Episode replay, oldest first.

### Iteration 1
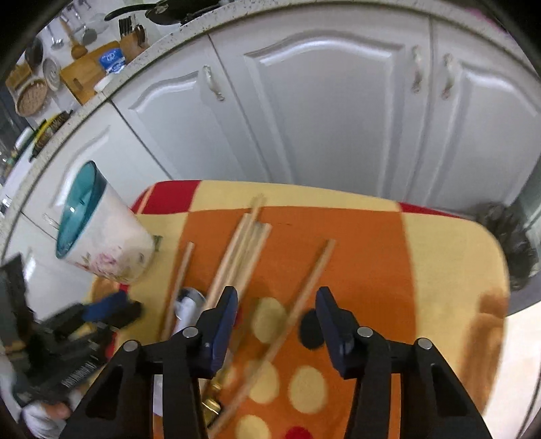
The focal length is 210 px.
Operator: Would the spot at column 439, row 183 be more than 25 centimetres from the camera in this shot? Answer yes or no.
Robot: Yes.
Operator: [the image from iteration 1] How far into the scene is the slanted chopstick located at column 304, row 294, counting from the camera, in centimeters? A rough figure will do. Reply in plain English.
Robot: Maybe 18 centimetres.

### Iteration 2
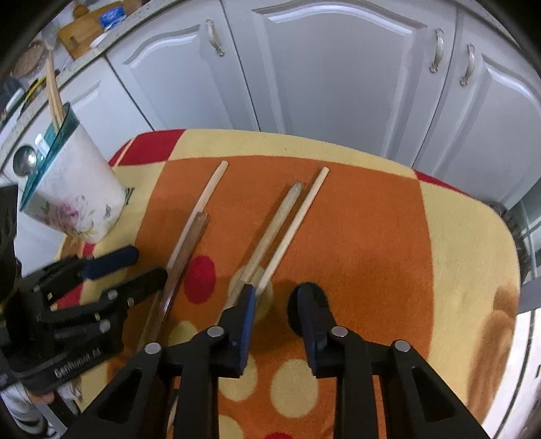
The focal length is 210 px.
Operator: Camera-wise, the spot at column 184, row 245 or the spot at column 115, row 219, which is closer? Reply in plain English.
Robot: the spot at column 184, row 245
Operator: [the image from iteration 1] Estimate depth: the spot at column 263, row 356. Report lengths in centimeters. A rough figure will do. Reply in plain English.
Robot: About 16 centimetres.
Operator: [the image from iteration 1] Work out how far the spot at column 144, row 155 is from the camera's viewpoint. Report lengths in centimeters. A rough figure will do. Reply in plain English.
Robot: Roughly 64 centimetres from the viewpoint.
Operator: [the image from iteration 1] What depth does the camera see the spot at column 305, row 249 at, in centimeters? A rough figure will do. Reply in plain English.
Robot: I'd say 20 centimetres.
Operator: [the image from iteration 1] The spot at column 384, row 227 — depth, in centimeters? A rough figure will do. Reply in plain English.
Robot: Looks like 19 centimetres.
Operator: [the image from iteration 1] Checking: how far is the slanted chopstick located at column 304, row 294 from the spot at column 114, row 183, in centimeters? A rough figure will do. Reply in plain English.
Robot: Straight line: 72 centimetres.
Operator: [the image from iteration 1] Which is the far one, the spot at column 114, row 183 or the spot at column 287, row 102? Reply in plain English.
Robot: I think the spot at column 114, row 183.
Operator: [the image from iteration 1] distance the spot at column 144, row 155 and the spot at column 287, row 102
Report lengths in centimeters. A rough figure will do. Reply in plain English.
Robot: About 57 centimetres.
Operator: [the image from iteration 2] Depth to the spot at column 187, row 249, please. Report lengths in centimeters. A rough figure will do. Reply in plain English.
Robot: 16 centimetres.
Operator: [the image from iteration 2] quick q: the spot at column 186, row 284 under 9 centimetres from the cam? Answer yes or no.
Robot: No.
